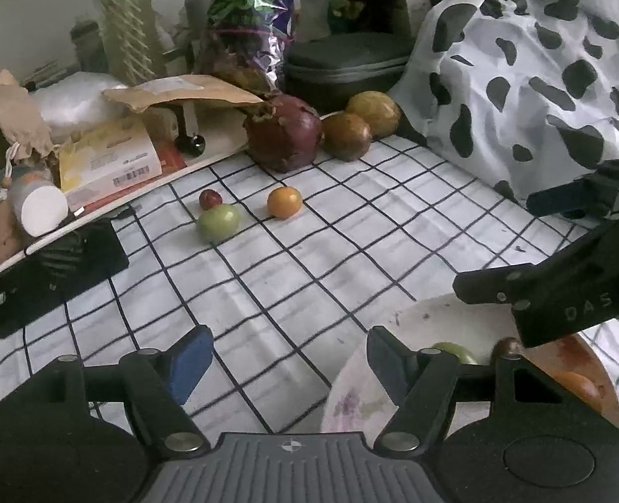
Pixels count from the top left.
[request] Give me the range from the camera to pixel (256, 357).
[reply] Approximately 231 mm
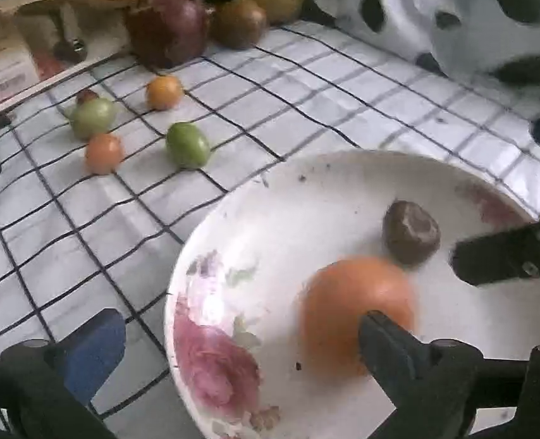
[request] Give me the range from the camera to pixel (56, 54).
[reply] Approximately 429 mm
